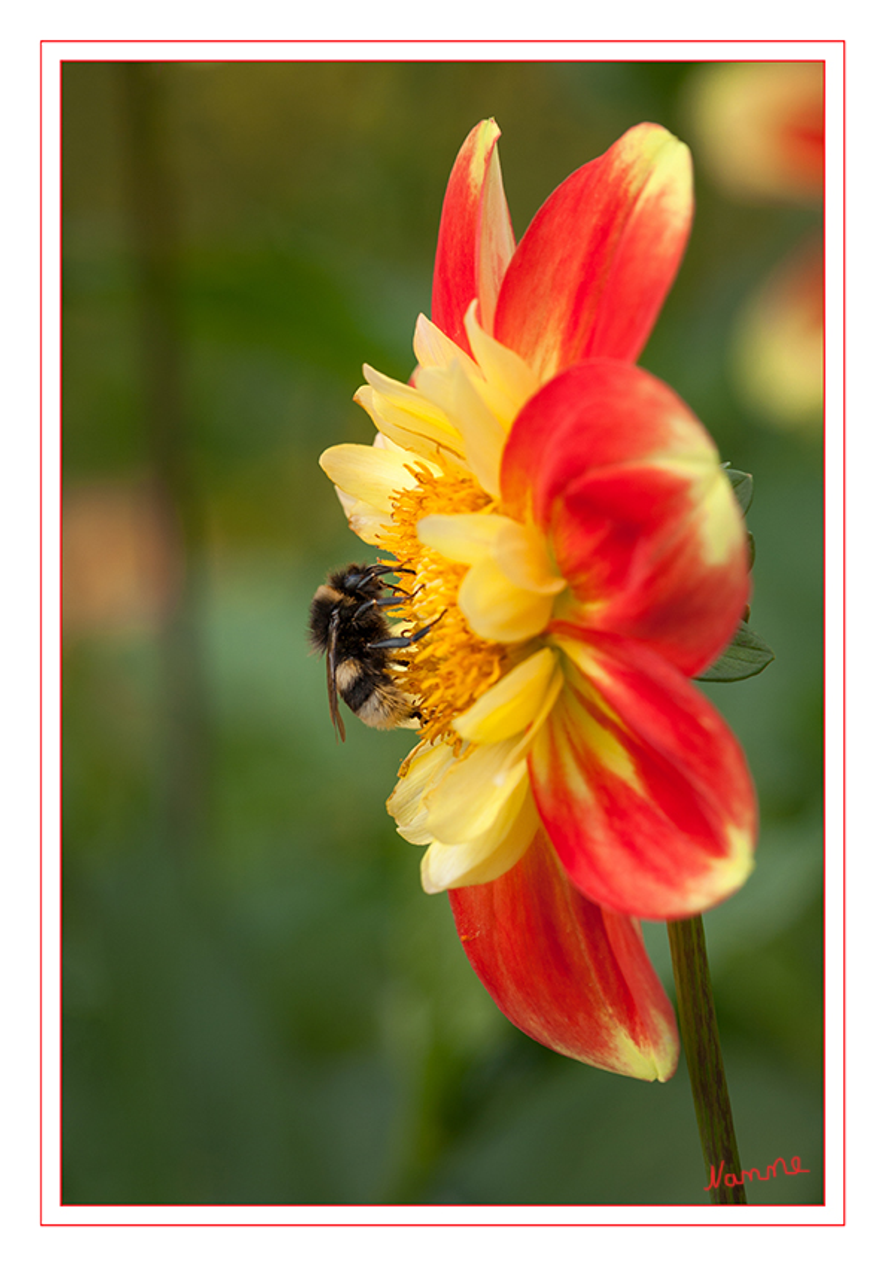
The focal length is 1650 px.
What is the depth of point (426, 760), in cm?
16.7
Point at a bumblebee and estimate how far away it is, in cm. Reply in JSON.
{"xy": [362, 645], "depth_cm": 17.9}
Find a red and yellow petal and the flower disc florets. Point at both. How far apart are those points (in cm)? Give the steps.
Red and yellow petal: at (632, 510), depth ≈ 13.7 cm
Flower disc florets: at (437, 602), depth ≈ 15.7 cm
Difference in the image plane ≈ 1.8 cm
Depth difference = 15.7 - 13.7 = 2.0 cm
Total distance = √(difference in the image plane² + depth difference²) = √(1.8² + 2.0²) = 2.7 cm
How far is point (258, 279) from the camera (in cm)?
26.4
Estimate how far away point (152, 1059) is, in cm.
24.5
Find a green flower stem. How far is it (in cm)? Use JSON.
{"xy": [703, 1059], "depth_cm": 13.8}
